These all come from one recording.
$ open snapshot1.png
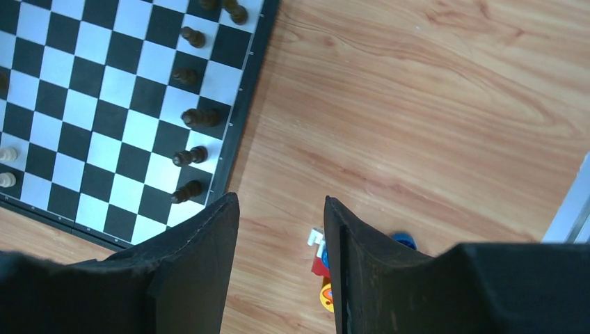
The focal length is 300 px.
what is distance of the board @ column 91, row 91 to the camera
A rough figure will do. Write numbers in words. thirty-one centimetres
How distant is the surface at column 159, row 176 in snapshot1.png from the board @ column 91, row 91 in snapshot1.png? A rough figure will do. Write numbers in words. eleven centimetres
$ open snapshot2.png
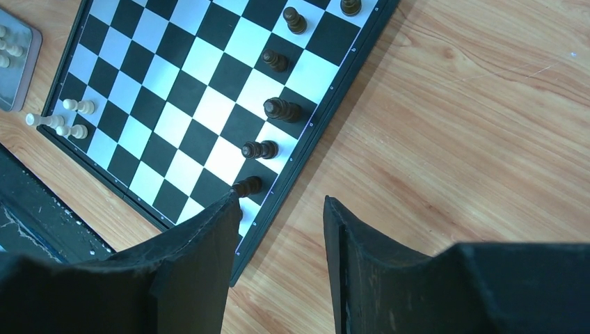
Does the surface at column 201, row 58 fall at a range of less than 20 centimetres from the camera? no
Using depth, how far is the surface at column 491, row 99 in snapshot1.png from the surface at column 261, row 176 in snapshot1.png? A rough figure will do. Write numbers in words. twenty-four centimetres
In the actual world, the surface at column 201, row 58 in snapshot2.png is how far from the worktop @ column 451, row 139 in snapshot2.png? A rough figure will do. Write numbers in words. twenty-four centimetres
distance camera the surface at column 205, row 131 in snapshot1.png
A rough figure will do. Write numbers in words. thirty centimetres
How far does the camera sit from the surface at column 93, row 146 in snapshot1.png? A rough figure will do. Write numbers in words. thirty-two centimetres
